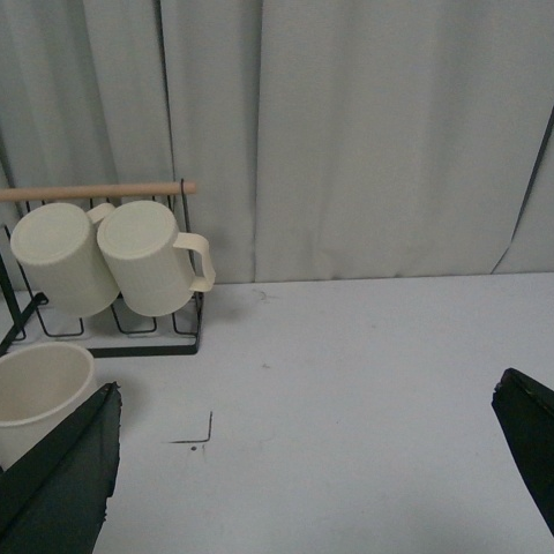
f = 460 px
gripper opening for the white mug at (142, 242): 8.9 centimeters
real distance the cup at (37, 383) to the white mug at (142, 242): 15.7 centimeters
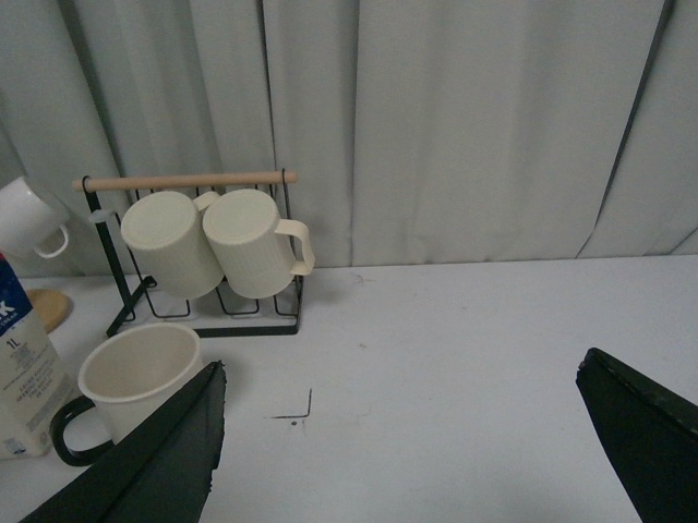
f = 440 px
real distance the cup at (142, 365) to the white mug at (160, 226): 13.4 centimeters
